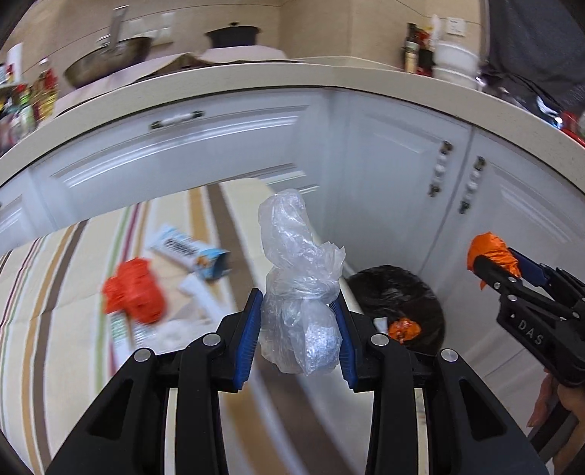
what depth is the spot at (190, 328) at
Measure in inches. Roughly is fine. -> ~6 inches.
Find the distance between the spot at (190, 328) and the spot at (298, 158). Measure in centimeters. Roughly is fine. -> ~58 centimeters.
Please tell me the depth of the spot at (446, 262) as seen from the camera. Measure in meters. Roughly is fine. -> ~0.44 meters.
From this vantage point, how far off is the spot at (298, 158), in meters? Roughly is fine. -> ~0.65 meters.
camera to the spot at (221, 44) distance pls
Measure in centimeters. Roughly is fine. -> ~53 centimeters.
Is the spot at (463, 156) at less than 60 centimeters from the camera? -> Yes.
